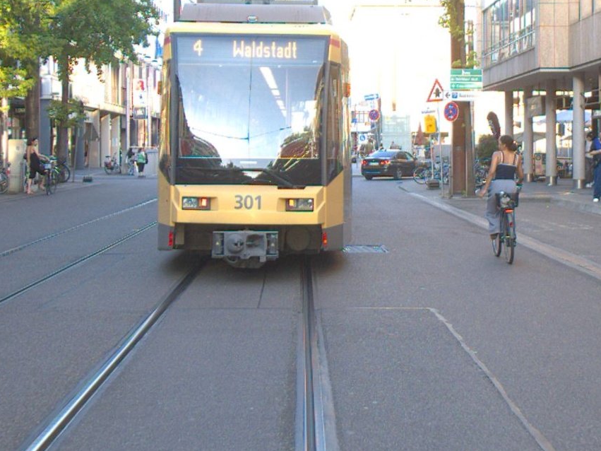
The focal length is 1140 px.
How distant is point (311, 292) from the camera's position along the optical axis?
12.8m

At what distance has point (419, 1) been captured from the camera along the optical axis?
35796 millimetres

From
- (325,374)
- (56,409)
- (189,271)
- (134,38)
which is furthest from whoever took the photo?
(134,38)

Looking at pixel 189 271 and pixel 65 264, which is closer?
pixel 189 271

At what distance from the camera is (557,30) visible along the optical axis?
37655mm

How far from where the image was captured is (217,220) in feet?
42.6

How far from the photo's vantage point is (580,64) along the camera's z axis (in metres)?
36.5

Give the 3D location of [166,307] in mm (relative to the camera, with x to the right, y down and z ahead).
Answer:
(-1332, 765, 11499)

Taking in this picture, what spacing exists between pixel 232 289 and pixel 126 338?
10.7 feet

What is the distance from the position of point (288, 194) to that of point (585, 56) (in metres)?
24.4

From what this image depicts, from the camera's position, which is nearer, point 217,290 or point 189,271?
point 217,290

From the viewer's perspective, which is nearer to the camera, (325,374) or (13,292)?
(325,374)

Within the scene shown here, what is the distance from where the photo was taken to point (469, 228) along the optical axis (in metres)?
22.5

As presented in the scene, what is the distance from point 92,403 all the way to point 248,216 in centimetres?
597

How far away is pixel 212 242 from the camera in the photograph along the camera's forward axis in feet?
46.4

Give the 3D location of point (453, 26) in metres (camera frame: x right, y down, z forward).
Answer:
(4.89, -6.05, 36.01)

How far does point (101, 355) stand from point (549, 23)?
3129 cm

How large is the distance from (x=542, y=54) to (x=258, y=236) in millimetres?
27003

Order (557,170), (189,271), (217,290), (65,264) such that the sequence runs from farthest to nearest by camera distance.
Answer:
(557,170)
(65,264)
(189,271)
(217,290)

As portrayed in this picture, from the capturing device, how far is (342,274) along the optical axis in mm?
14056

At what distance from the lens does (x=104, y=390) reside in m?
7.57

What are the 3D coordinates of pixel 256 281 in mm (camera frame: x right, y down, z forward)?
(-512, 625, 13480)

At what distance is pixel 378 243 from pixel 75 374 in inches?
437
